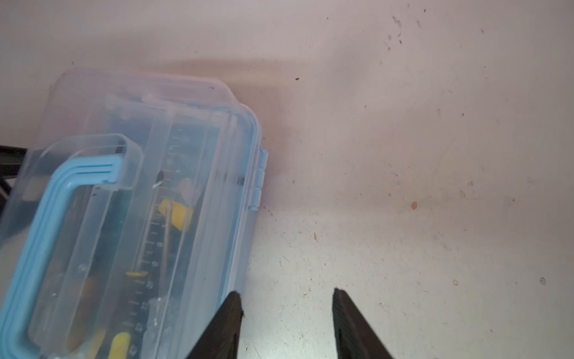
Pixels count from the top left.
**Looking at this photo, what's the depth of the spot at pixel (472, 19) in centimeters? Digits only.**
28.4

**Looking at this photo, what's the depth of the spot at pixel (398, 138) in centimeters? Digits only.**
25.7

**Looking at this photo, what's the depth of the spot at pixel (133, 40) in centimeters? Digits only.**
32.6

